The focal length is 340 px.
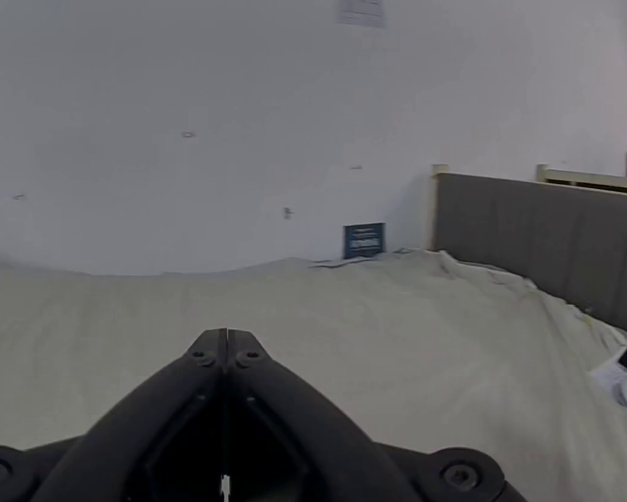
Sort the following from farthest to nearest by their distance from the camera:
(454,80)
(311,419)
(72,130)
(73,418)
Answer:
(454,80) → (72,130) → (73,418) → (311,419)

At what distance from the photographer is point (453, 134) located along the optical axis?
139.4 cm

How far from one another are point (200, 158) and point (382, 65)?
0.795m

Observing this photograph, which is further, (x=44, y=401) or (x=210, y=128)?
(x=210, y=128)

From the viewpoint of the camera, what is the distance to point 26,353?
19.72 inches

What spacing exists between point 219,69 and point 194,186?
16.47 inches

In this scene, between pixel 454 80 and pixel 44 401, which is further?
pixel 454 80

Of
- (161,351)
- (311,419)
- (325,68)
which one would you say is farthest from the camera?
(325,68)

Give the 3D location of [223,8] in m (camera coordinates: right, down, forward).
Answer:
(-0.276, -0.837, 0.951)

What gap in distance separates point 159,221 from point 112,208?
0.173m

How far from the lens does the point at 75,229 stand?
0.990 metres

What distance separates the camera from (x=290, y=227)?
49.12 inches

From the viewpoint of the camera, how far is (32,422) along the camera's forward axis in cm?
35.8

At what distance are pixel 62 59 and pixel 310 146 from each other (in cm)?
95.5

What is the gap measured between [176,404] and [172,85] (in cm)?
115.6

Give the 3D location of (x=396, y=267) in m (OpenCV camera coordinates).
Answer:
(0.282, 0.061, 1.167)

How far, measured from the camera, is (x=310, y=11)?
3.466ft

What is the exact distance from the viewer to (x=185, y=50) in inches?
37.52

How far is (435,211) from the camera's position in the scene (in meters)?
1.316

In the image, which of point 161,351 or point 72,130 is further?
point 72,130

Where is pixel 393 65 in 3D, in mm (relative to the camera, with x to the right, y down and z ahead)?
(354, -709, 1222)

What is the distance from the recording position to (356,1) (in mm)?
1103

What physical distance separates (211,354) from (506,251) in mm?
1073
